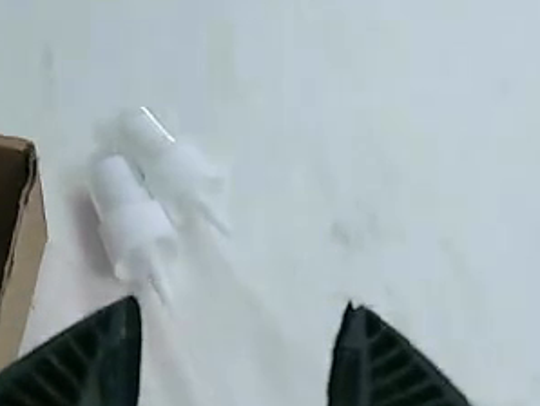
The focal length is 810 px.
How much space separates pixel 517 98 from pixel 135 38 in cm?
15.5

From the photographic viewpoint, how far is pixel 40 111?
300 mm

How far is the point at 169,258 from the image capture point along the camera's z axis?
271mm

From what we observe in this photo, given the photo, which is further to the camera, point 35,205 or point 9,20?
point 9,20

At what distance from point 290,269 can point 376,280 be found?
29mm

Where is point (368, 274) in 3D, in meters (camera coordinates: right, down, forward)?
(0.033, 0.024, 0.280)

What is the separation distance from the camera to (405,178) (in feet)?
1.00

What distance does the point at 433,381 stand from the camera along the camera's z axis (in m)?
0.11

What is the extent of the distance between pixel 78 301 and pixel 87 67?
0.10 m

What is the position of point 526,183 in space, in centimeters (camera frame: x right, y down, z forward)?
(9.4, -0.7, 31.3)

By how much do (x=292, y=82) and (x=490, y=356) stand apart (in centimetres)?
12.8

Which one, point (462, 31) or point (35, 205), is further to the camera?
point (462, 31)

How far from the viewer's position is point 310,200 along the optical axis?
29.4 cm

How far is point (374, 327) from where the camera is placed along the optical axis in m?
0.13

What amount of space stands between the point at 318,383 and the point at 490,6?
0.649ft

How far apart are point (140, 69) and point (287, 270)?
4.07 inches

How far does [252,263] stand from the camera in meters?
0.28

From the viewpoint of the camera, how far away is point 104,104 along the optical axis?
0.31 metres

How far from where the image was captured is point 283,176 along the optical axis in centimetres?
29.8

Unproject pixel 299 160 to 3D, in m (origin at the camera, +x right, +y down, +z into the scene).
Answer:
(0.011, -0.016, 0.304)

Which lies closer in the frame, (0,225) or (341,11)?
(0,225)
